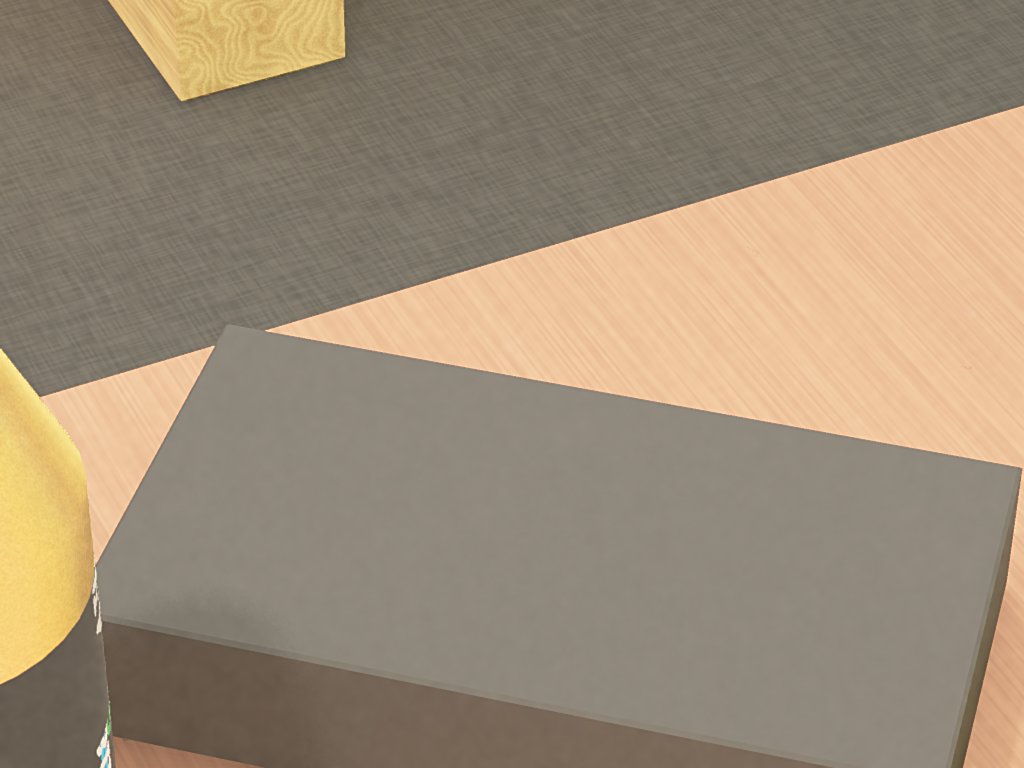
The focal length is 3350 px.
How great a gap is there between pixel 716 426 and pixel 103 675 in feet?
0.538

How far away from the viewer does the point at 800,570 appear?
0.614 metres

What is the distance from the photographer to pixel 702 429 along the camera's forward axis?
0.645m

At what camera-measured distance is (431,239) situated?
1954 millimetres

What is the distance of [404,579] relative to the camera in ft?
2.007

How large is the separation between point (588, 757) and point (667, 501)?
59mm

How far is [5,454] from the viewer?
0.483 m

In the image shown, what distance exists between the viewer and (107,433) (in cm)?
69.1

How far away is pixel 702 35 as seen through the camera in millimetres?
2119

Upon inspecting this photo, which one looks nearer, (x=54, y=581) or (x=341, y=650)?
(x=54, y=581)

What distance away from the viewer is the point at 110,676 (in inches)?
24.14

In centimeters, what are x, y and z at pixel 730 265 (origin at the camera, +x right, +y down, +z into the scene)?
(4.8, -2.6, 73.5)

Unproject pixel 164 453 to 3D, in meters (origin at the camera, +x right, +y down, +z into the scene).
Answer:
(-0.066, 0.013, 0.638)

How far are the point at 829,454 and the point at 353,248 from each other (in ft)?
4.331

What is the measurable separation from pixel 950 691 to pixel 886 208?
187 millimetres

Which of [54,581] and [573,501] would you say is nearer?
[54,581]

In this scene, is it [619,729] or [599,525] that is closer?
[619,729]
